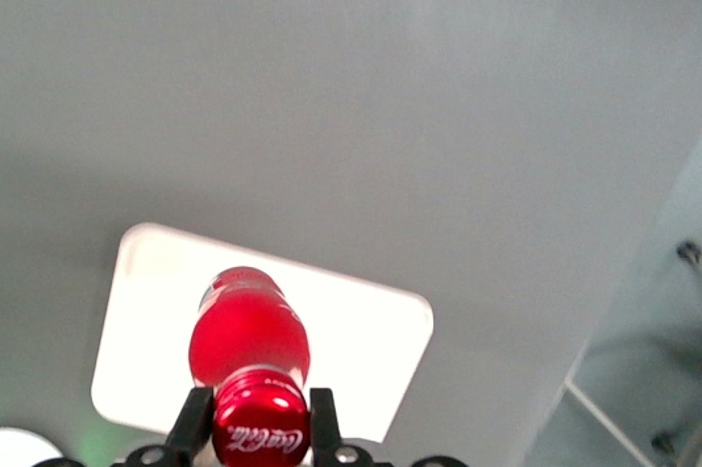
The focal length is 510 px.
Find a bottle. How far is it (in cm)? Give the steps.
Location: (249, 351)
Edges: (192, 374), (306, 374)
Span in the image = 306 − 192 = 114 px
Real span ≈ 4.5 cm
Depth = focal length × real span ÷ span in the image = 510 × 4.5 ÷ 114 = 20.1 cm
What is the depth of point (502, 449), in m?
0.695
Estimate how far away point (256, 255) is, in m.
0.582
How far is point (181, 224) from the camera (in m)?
0.564
